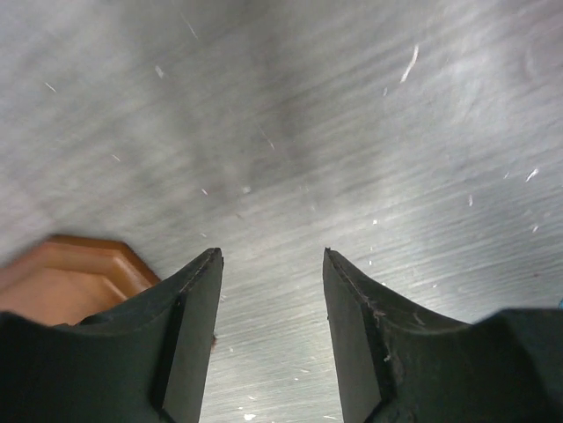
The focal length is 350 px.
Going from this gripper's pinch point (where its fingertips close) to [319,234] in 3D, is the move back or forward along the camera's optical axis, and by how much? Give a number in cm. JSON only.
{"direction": "forward", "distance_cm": 2.6}

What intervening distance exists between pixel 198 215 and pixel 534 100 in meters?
0.154

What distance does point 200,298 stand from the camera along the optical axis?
0.354 ft

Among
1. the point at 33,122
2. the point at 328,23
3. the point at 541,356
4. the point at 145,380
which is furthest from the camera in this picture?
the point at 33,122

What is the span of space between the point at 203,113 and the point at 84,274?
116 millimetres

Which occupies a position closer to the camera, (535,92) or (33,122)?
(535,92)

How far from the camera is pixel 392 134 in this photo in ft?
0.477

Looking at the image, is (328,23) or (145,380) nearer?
(145,380)

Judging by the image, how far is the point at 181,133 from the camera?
157mm

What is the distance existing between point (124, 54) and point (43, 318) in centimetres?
17.3

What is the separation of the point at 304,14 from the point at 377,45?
3.0 centimetres

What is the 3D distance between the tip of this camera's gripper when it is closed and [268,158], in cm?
4.5

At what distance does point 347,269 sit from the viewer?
0.385 feet

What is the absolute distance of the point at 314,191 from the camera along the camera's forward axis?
16.4 cm

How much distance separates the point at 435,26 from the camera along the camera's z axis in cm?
12.3

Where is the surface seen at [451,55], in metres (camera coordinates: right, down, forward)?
(0.065, -0.059, 0.128)

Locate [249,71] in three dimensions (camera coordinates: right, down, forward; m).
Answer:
(-0.011, -0.058, 0.140)

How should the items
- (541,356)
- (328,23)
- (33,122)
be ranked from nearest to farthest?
1. (541,356)
2. (328,23)
3. (33,122)

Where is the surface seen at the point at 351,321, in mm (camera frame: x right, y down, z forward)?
(21, 29, 95)

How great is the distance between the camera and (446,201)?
0.517 ft

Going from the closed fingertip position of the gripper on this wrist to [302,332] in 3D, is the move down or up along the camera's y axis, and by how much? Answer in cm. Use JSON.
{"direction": "down", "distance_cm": 5.5}

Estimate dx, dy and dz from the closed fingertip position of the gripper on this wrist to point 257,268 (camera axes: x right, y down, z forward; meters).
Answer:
(-0.009, 0.012, 0.043)

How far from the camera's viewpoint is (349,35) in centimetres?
12.9

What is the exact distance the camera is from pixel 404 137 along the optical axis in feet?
0.477

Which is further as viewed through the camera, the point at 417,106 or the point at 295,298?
the point at 295,298

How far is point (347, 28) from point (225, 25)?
0.047m
